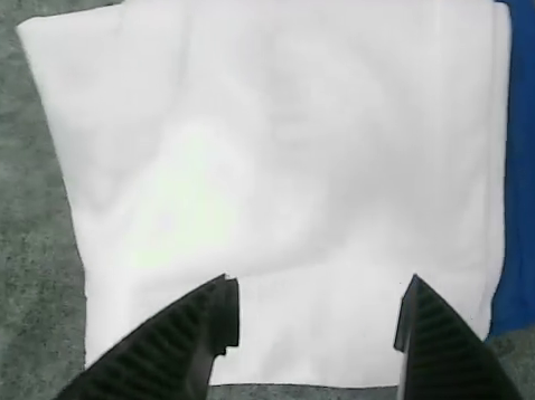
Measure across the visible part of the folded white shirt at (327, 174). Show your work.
Actual size ≈ 16.9 cm
Endpoints: (63, 174), (504, 174)
Size in the image = 504 - 63 = 441 px
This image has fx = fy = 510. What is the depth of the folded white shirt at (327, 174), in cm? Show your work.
Distance = focal length * actual size / size in the image = 510 * 16.9 / 441 = 19.5 cm
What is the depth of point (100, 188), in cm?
20.0
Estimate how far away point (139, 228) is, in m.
0.196
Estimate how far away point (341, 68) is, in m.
0.182
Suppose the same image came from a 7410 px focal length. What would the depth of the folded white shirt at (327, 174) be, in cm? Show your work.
Distance = focal length * actual size / size in the image = 7410 * 16.9 / 441 = 284.0 cm
